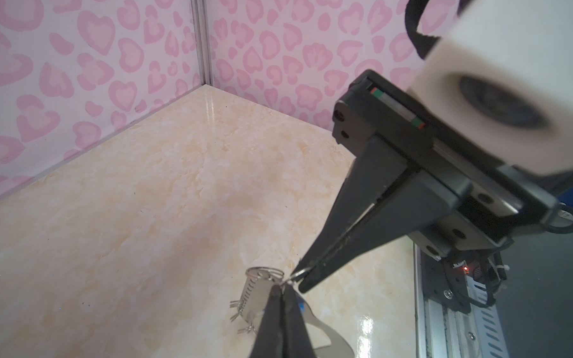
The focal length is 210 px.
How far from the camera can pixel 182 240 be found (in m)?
0.36

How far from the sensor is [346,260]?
0.10 meters

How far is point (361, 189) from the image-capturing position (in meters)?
0.10

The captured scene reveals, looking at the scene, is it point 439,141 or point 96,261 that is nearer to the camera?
point 439,141

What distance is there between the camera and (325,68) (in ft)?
2.05

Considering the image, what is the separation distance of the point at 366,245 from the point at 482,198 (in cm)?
5.7

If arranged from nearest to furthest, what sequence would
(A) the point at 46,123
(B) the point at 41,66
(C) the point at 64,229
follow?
(C) the point at 64,229 → (B) the point at 41,66 → (A) the point at 46,123

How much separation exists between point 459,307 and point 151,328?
18.22 inches

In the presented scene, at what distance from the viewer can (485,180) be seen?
98 mm

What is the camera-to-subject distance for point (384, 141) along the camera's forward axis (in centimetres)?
10.5

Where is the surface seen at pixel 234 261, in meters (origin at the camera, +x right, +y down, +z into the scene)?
(-0.088, 0.127, 0.355)

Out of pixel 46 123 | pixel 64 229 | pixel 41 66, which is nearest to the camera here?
pixel 64 229

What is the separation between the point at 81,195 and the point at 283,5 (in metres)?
0.62

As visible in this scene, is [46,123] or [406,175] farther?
[46,123]

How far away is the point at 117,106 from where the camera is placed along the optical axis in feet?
1.71

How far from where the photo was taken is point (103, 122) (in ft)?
1.65

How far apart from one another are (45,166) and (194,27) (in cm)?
51.7

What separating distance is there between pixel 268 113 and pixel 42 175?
0.54 m

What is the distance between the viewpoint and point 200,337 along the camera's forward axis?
0.931 ft

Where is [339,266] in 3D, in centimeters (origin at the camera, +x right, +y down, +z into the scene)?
(2.5, 3.9, 10.4)

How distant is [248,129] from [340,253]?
537 mm

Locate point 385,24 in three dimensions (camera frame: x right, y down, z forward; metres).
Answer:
(0.239, -0.351, 0.518)
